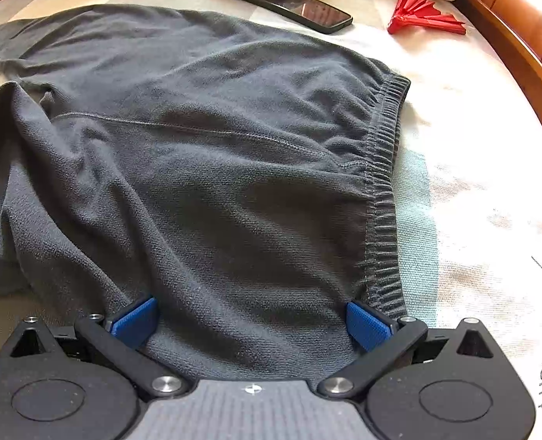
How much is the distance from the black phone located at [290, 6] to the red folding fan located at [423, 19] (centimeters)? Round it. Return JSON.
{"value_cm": 22}

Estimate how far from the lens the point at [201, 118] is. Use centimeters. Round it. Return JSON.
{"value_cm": 18}

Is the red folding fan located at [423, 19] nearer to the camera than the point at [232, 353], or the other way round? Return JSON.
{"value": "point at [232, 353]"}

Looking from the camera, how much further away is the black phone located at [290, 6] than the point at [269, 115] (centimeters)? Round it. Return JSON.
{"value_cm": 10}

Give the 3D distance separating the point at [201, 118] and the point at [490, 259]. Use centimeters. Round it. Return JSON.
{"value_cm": 23}

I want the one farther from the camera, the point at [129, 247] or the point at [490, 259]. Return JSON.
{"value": "point at [490, 259]"}

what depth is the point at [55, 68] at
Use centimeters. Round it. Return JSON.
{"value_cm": 22}

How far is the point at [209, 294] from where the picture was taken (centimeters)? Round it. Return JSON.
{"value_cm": 14}

